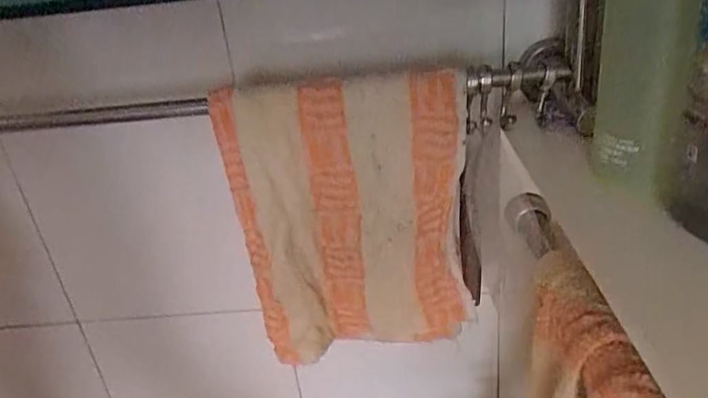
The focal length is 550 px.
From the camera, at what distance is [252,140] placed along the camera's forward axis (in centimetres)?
35.7

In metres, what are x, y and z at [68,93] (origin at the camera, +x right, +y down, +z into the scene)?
(-0.217, -0.080, 0.415)

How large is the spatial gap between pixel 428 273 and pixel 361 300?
5.6 centimetres

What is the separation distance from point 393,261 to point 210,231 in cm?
17.0

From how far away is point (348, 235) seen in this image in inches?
15.11

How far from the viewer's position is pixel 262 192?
36.8 cm

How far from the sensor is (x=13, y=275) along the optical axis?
50.4 cm

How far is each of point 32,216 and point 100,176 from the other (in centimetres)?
8.3

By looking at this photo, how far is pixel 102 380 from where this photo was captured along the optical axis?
22.05 inches

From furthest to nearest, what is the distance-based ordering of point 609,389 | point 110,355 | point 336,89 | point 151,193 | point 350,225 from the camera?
point 110,355, point 151,193, point 350,225, point 336,89, point 609,389

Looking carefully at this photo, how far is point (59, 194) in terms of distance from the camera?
18.36 inches

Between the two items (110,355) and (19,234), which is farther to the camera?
(110,355)

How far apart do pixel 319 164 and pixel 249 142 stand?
0.047 m

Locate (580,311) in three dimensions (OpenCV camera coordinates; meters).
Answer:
(0.120, 0.059, 0.291)

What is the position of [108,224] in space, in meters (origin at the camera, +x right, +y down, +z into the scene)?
(-0.216, 0.022, 0.479)

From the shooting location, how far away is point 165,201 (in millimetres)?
456

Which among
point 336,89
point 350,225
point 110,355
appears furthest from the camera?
point 110,355

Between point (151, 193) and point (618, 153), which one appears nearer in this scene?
point (618, 153)

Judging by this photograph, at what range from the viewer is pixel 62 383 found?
0.561 m

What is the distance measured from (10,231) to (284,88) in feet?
1.012

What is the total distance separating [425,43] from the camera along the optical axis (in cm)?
38.2

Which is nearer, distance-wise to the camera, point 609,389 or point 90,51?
point 609,389

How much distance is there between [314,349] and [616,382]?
219mm
